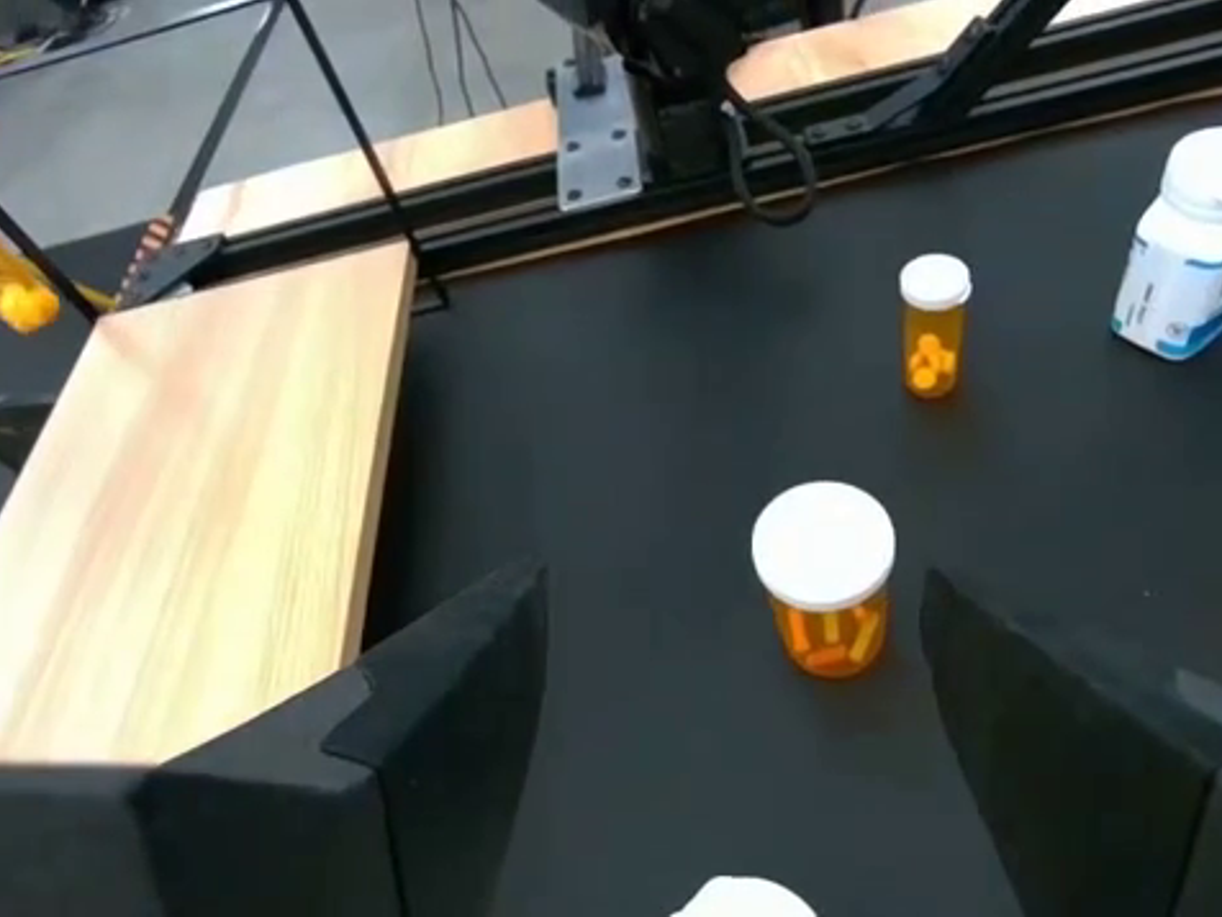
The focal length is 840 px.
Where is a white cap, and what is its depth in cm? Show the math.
Pixel: (822, 532)
Opposite edges: (753, 545), (894, 545)
Apparent span = 894 - 753 = 141 px
Actual span ≈ 4.4 cm
Depth = focal length · actual span / apparent span = 840 · 4.4 / 141 = 26.2 cm
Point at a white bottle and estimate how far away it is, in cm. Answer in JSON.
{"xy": [1205, 227], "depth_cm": 31.0}
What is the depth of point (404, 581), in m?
0.373
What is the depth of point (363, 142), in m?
0.413
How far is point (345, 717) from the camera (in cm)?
6.5
